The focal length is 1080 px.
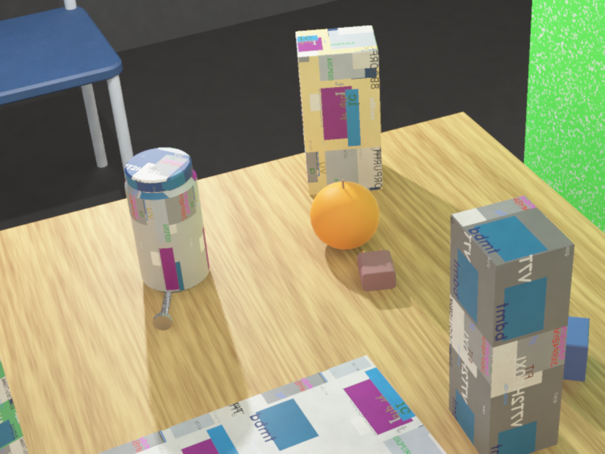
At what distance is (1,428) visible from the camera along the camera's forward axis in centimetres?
81.7

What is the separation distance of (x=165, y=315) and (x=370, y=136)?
0.327m

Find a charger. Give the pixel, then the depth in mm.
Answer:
(376, 270), 1104 mm

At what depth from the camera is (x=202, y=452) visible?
0.939 metres

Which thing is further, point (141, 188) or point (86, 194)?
point (86, 194)

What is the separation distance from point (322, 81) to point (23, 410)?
47.3 cm

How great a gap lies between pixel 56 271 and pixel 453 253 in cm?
50.5

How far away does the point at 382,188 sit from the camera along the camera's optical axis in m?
1.273

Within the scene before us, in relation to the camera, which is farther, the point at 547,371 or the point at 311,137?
the point at 311,137

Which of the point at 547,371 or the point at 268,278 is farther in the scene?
the point at 268,278

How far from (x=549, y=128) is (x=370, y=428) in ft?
2.062

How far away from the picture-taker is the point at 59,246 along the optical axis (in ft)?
4.009

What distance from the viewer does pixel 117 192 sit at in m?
2.852

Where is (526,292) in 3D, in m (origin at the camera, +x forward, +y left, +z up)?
(0.812, -0.168, -0.049)

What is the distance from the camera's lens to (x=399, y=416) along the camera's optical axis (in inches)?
37.77

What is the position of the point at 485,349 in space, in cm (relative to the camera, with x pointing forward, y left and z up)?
(84.4, -14.3, -9.6)

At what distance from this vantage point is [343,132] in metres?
1.229

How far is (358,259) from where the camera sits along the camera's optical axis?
1127mm
